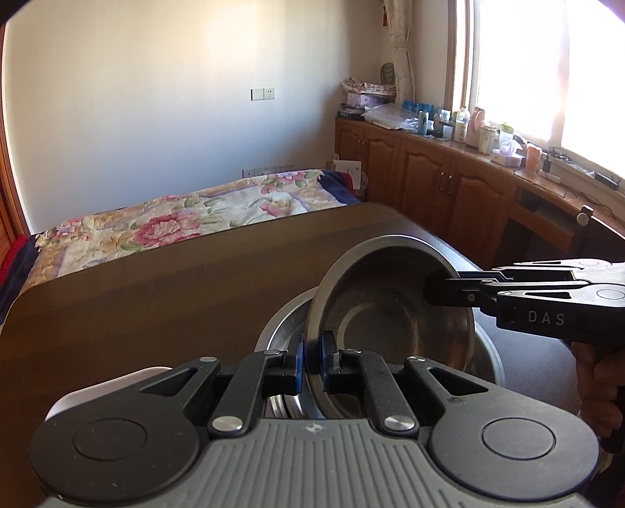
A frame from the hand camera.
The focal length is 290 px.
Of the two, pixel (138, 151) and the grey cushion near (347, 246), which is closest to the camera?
no grey cushion in this image
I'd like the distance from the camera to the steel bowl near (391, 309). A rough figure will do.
~20 centimetres
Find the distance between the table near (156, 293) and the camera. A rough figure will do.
~30 centimetres
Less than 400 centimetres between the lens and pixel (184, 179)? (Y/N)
Y
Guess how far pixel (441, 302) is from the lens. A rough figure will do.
~18 centimetres
